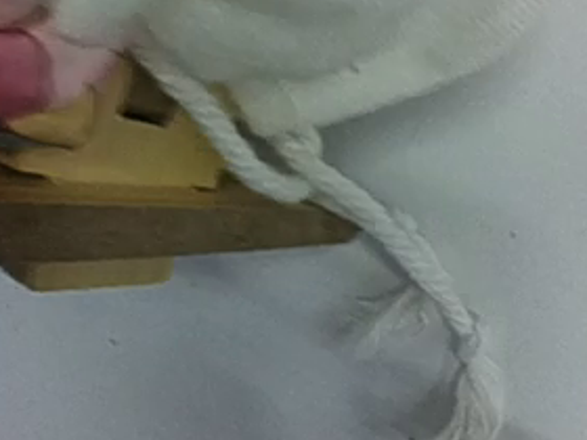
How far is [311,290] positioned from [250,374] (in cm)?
3.2

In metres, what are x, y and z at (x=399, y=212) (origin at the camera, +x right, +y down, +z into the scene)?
(0.026, -0.002, 0.175)

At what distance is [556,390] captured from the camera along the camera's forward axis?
0.515 ft

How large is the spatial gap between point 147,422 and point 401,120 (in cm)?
12.4

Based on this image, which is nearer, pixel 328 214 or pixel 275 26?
pixel 275 26

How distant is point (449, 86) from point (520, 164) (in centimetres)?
2.6

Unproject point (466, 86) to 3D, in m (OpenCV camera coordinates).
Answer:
(0.042, -0.032, 0.168)

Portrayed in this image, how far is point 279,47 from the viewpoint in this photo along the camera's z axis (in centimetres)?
11.6

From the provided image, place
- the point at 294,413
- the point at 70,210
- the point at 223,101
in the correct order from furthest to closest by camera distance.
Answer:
1. the point at 294,413
2. the point at 223,101
3. the point at 70,210

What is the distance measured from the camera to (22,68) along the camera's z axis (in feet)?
0.30

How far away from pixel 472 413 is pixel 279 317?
0.06 m

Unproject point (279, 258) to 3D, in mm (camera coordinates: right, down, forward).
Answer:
(-4, 11, 194)

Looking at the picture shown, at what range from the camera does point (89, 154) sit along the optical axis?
11.0cm

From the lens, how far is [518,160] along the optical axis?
0.16 m

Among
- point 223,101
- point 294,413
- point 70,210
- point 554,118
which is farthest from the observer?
point 294,413

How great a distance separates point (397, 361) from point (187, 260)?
7.0 cm

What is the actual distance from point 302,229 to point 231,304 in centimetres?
5.5

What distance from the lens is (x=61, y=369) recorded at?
0.24 m

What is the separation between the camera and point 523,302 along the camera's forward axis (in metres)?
0.16

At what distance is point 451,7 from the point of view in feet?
0.41

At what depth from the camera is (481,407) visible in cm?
16.6

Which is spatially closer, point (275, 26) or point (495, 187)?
point (275, 26)

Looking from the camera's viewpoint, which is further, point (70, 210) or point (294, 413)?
point (294, 413)
